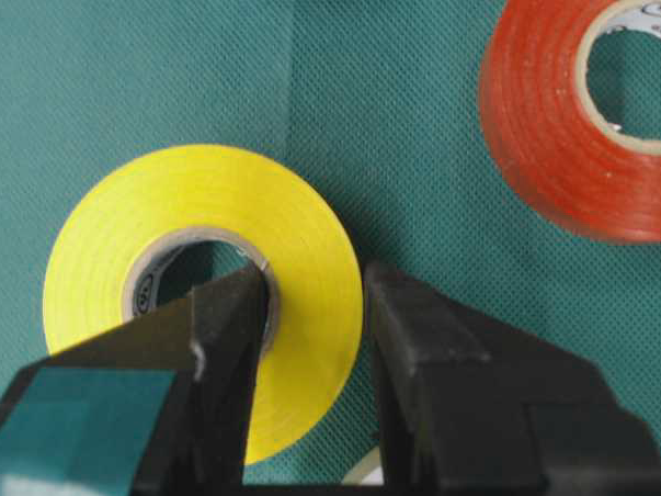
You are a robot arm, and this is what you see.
**Is the yellow roll at (197, 188) more distant from the camera than 100 millimeters?
[A] No [B] Yes**
[B] Yes

**Is point (40, 293) more distant from the camera than 90 millimeters?
[A] No [B] Yes**
[B] Yes

**Is point (274, 357) more distant from the camera than 300 millimeters?
[A] No [B] Yes**
[A] No

**Is point (505, 288) more distant from the camera than 400 millimeters?
[A] Yes [B] No**
[B] No

**Is point (602, 296) more distant from the camera than 80 millimeters?
[A] Yes [B] No**
[A] Yes

**Is point (221, 245) more distant from the camera than 100 millimeters?
[A] No [B] Yes**
[B] Yes

